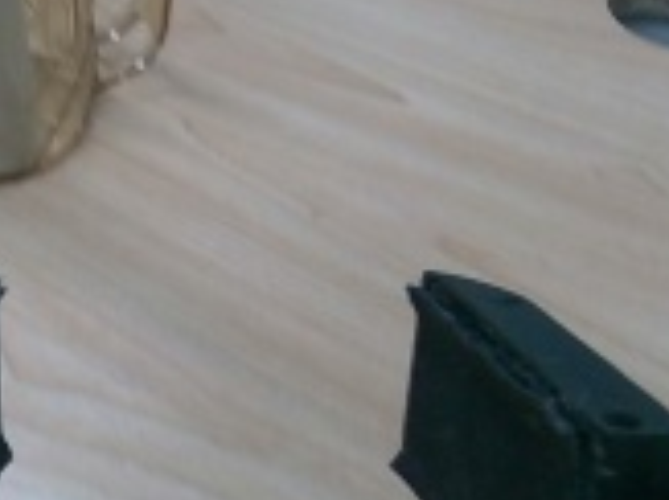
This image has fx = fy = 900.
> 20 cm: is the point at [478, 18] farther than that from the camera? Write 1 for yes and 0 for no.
1
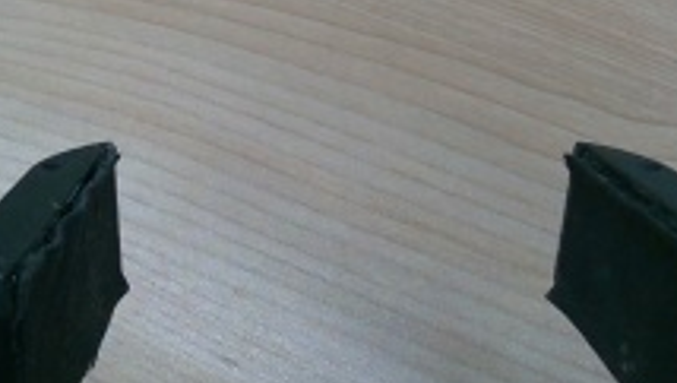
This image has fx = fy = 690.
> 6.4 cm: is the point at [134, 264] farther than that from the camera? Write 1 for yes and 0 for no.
1
